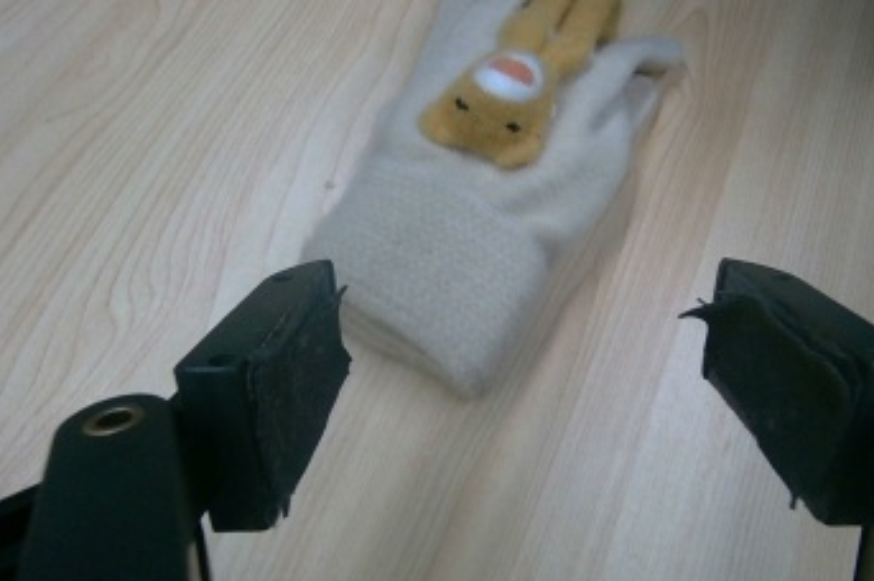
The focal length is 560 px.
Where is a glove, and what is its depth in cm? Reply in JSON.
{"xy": [447, 235], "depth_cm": 17.9}
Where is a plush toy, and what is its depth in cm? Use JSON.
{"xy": [487, 118], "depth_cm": 18.0}
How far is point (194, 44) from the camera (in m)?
0.249
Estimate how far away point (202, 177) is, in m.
0.226
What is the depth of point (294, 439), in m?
0.083
